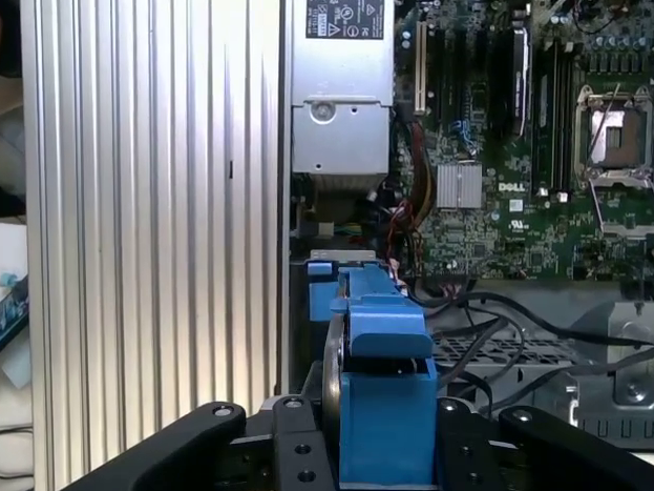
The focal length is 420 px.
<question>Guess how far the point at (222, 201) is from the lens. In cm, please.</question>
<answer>It's about 43.2 centimetres away.</answer>
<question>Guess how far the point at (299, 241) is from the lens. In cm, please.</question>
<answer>It's about 29.9 centimetres away.</answer>
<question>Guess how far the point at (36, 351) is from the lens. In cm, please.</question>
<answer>It's about 43.2 centimetres away.</answer>
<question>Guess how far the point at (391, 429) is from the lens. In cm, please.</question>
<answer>It's about 9.5 centimetres away.</answer>
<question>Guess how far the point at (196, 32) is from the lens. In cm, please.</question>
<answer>It's about 42.9 centimetres away.</answer>
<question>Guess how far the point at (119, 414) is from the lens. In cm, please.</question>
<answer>It's about 43.3 centimetres away.</answer>
